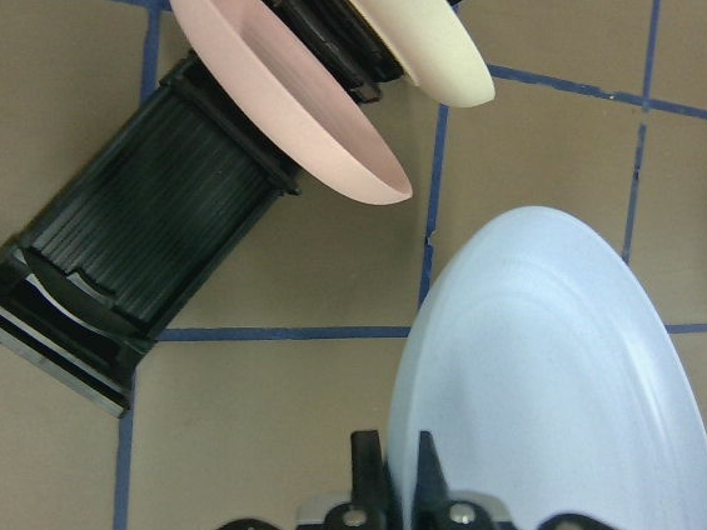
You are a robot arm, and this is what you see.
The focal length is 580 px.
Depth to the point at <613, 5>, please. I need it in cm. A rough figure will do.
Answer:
The point at <613, 5> sits about 58 centimetres away.
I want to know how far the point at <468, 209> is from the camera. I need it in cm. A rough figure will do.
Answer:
54 centimetres from the camera.
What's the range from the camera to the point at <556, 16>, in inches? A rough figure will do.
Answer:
Close to 22 inches.
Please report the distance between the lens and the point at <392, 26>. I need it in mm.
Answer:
Close to 272 millimetres.
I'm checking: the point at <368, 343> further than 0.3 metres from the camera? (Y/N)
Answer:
Y
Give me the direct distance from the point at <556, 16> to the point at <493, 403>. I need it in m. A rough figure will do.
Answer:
I get 0.47 metres.
